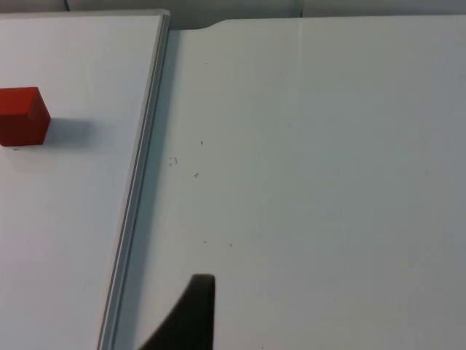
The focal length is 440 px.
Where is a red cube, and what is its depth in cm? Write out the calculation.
Location: (24, 115)
Edges: (25, 87), (25, 145)
Size in pixels = 145 - 87 = 58 px
Real size ≈ 6.8 cm
Depth = focal length · real size / size in pixels = 440 · 6.8 / 58 = 51.6 cm
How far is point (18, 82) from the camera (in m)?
0.629
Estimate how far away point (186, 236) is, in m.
0.458
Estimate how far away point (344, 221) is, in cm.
46.1
